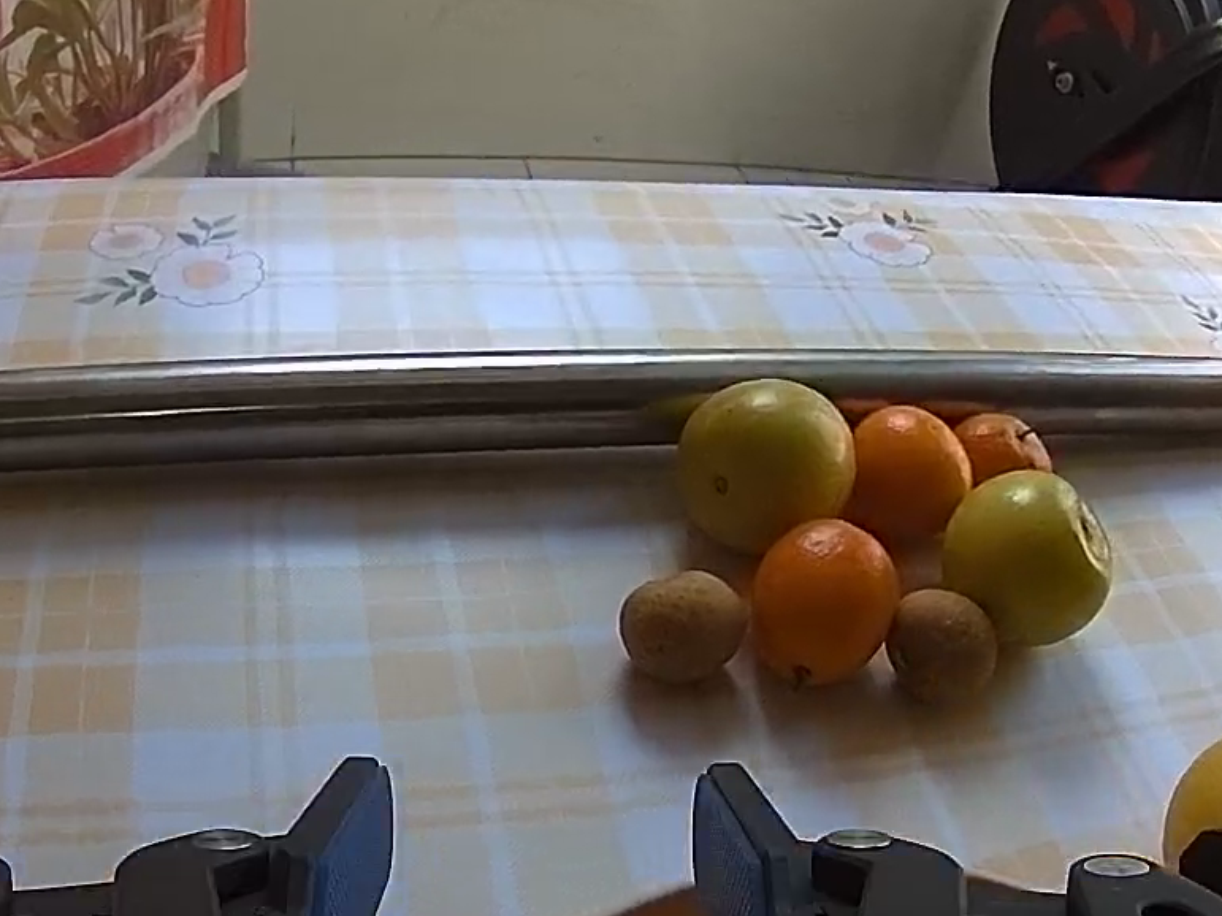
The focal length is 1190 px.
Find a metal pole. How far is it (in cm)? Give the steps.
Pixel: (403, 404)
Endpoints: (467, 354), (471, 452)
Span in the image = √((471 - 467)² + (452 - 354)²) = 98 px
Physical span ≈ 2.7 cm
Distance = focal length · physical span / span in the image = 1190 · 2.7 / 98 = 32.8 cm
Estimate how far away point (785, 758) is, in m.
0.27
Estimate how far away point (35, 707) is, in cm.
25.6
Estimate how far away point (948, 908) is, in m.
0.09
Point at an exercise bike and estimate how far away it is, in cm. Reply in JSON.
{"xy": [1160, 54], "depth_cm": 109.5}
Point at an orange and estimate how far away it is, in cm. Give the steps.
Pixel: (826, 590)
Endpoints: (826, 520), (826, 683)
Span in the image = 683 - 520 = 163 px
Physical span ≈ 4.0 cm
Distance = focal length · physical span / span in the image = 1190 · 4.0 / 163 = 29.2 cm
